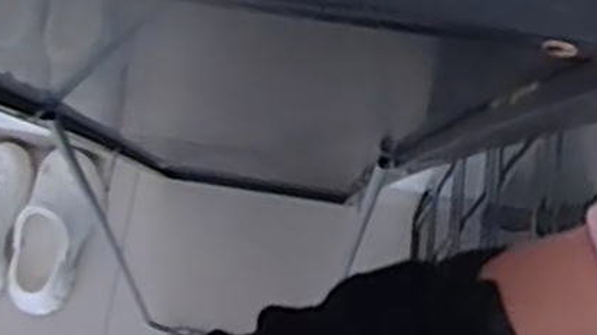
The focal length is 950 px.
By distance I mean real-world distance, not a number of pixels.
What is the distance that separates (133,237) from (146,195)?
7.6cm

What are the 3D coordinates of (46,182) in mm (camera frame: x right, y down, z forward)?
(-390, 23, 1463)

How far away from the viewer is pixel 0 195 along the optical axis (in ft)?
4.702

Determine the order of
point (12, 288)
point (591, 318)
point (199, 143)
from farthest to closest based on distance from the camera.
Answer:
point (12, 288), point (199, 143), point (591, 318)

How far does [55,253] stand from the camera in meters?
1.431

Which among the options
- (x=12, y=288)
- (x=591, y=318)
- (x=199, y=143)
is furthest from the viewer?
(x=12, y=288)

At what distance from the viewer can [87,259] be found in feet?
4.848

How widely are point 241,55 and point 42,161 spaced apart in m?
0.448

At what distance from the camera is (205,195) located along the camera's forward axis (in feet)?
5.064

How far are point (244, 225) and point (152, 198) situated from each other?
16.1cm

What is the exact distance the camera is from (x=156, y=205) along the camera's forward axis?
152.2 centimetres

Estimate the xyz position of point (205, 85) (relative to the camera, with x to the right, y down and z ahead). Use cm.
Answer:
(-11.8, -10.4, 120.2)

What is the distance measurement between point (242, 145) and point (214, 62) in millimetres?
118

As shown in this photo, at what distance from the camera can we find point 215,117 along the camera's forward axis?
1220 millimetres

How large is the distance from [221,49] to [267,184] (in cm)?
19.5

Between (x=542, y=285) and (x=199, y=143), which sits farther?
(x=199, y=143)

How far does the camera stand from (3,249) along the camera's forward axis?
141.8cm

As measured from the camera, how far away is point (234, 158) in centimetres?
124.7

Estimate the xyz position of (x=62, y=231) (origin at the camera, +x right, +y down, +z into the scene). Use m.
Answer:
(-0.357, 0.097, 1.429)

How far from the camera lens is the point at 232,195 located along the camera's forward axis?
5.079 feet

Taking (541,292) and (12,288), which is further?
(12,288)

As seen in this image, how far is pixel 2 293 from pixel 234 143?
472mm
